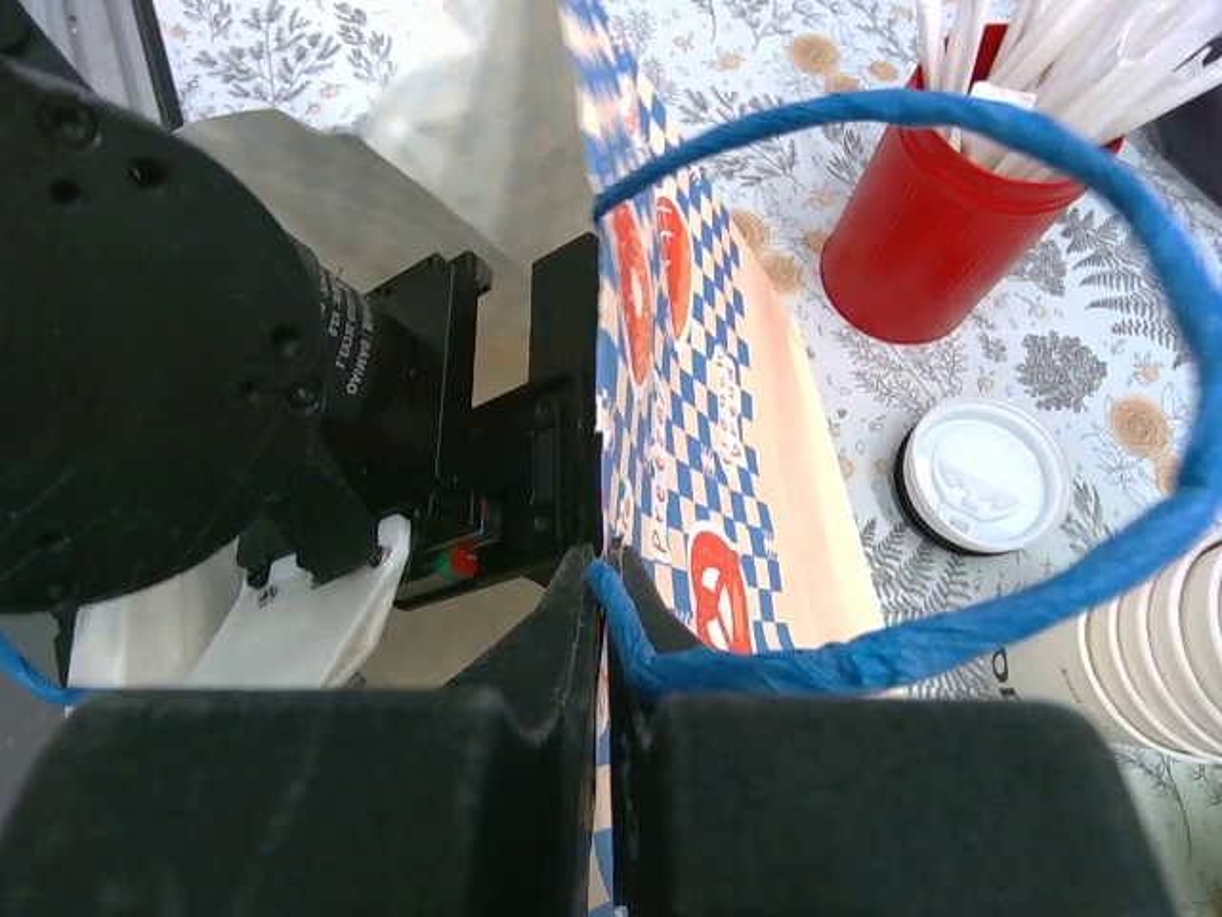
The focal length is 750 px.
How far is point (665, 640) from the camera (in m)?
0.10
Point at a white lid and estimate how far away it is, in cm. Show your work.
Pixel: (986, 476)
Edges: (904, 475), (1068, 475)
Apparent size = 1068 - 904 = 164 px
Actual size ≈ 9.5 cm
Depth = focal length * actual size / apparent size = 750 * 9.5 / 164 = 43.4 cm
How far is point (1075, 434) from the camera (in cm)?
47.6
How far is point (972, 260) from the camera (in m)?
0.41
